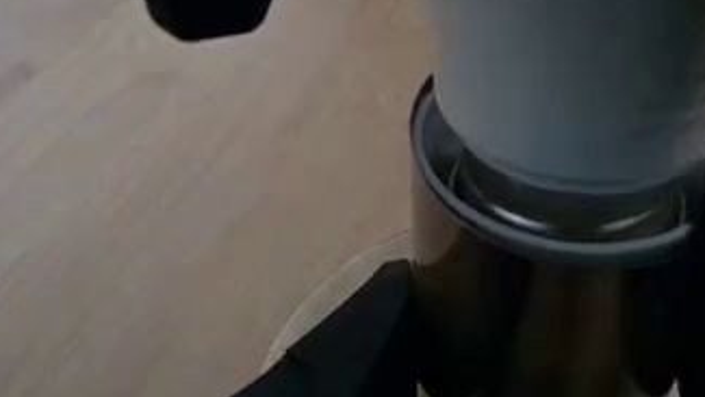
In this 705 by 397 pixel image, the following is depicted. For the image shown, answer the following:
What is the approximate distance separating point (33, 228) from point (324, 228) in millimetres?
71

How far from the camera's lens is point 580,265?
0.071m

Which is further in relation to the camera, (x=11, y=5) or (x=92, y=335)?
(x=11, y=5)

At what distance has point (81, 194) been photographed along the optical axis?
0.199 m

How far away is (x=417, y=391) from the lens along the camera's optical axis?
0.094 m

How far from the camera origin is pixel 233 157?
20.8 centimetres

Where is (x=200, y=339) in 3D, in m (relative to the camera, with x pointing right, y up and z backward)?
(-0.032, -0.031, -0.163)

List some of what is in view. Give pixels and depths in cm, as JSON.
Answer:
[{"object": "metal socket", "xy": [532, 330], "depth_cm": 7.9}]

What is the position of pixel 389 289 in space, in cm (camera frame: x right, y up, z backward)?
(0.5, -1.2, -9.3)

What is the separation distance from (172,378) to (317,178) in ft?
0.220

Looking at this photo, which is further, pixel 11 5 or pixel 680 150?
pixel 11 5

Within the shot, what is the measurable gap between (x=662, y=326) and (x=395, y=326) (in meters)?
0.032

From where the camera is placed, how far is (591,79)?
0.190ft

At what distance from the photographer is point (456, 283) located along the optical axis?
0.081 meters

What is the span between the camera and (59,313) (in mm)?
170

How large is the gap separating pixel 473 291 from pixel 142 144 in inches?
6.07

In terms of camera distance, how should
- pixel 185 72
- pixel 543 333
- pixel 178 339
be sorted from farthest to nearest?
pixel 185 72
pixel 178 339
pixel 543 333

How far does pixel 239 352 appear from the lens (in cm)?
16.1
